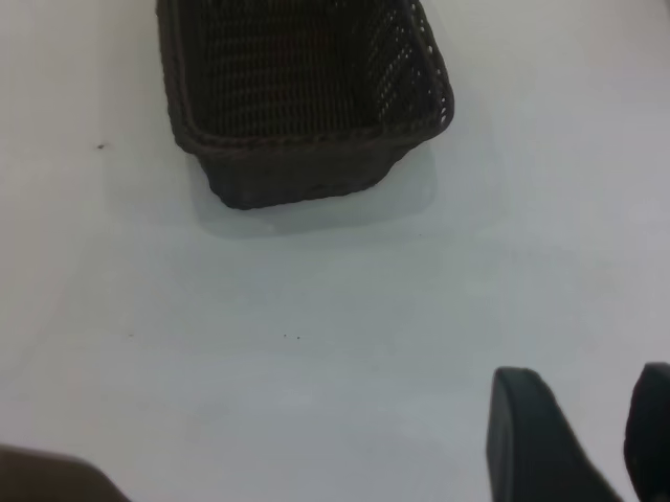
the basket located at <303, 98> range from camera - 55.7 cm.
the point at <501, 85> distance to camera - 59.6 cm.
distance from the basket located at <303, 98> to the point at <352, 20> - 8.8 cm.
the point at <469, 345>/the point at <522, 21> farther from lens - The point at <522, 21>.
the point at <215, 37> vs the point at <521, 287> nearer - The point at <521, 287>.
the point at <469, 345> distance from the point at <501, 85> - 26.8 cm.
